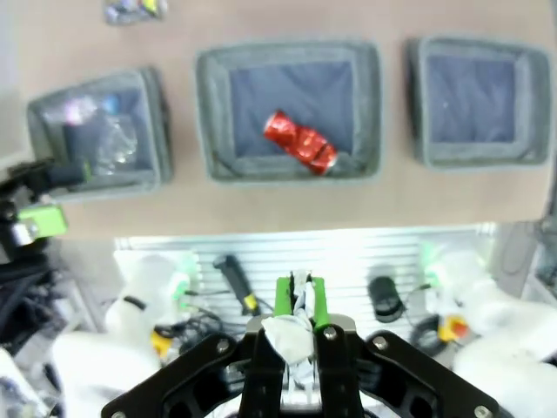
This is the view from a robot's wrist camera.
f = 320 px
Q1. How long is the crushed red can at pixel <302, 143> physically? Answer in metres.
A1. About 0.127m

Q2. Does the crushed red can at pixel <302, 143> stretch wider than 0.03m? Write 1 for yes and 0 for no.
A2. 1

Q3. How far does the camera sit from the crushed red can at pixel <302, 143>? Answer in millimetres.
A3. About 502mm

